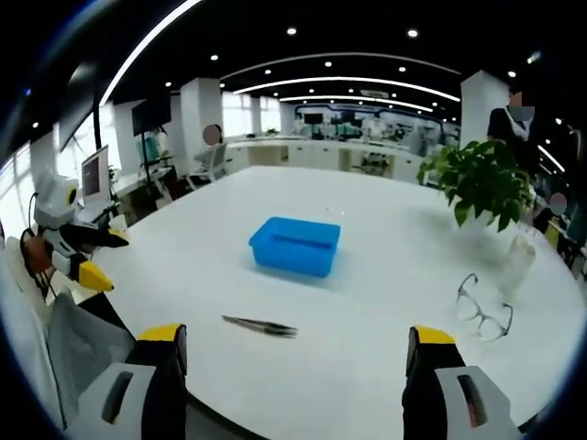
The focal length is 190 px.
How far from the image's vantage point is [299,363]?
0.22 meters

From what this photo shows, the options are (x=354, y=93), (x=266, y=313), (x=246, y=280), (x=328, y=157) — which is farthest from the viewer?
(x=354, y=93)

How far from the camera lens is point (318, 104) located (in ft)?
16.65

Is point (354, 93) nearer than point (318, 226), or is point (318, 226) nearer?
point (318, 226)

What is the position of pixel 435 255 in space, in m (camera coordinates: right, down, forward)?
(0.352, 0.050, 0.397)

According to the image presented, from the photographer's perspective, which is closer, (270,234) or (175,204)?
(270,234)

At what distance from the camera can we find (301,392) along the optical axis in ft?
0.60

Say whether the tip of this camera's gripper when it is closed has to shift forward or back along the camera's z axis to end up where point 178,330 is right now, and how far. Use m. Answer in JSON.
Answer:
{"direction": "back", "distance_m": 0.040}

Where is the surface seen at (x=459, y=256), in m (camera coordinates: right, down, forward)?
(0.443, 0.056, 0.383)

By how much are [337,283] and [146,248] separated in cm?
52.9

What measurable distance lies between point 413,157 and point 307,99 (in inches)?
179.96

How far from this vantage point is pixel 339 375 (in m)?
0.20

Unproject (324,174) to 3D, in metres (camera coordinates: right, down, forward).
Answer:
(0.156, -0.329, 1.010)

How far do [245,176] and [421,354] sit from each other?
1.10 metres

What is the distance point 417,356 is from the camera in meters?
0.07

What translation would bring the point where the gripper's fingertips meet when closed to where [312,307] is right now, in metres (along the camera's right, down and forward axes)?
(0.023, 0.057, 0.177)

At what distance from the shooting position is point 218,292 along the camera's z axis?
32.9cm

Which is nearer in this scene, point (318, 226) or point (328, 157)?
point (318, 226)

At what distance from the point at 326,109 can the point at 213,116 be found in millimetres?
3426

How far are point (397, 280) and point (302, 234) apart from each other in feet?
0.78

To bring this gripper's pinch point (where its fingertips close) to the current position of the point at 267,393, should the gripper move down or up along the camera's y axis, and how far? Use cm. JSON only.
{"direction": "down", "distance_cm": 13.4}

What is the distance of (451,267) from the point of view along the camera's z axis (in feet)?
1.16

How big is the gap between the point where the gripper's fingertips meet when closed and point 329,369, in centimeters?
14.7

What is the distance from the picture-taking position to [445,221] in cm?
54.8

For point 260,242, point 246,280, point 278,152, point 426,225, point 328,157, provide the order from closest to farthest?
point 246,280, point 260,242, point 426,225, point 328,157, point 278,152

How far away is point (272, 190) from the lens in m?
0.80

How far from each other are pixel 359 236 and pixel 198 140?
439.4 centimetres
